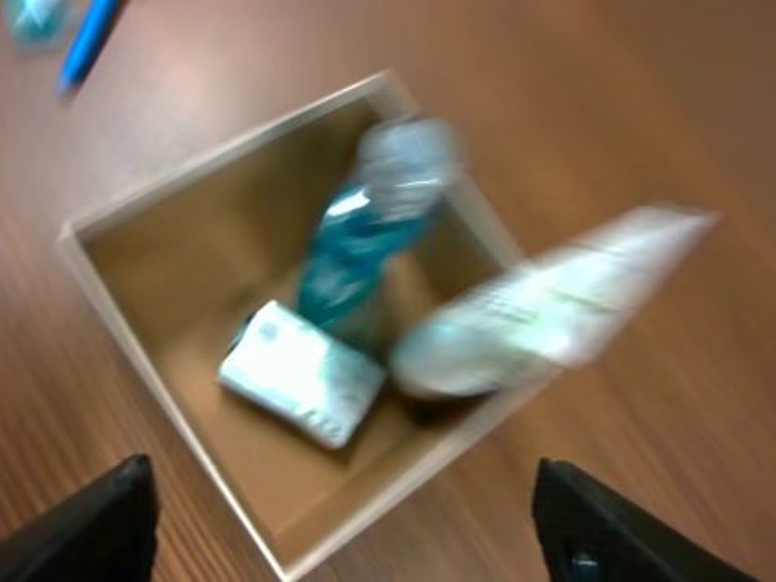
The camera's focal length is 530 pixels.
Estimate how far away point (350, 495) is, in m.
0.29
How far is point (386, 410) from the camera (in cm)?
34.4
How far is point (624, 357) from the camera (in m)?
0.40
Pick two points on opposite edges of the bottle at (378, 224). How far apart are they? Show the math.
True size ≈ 4.0 cm
Endpoints: (332, 201), (413, 242)
Size in pixels = √((413 - 332)² + (242 - 201)²) = 91 px
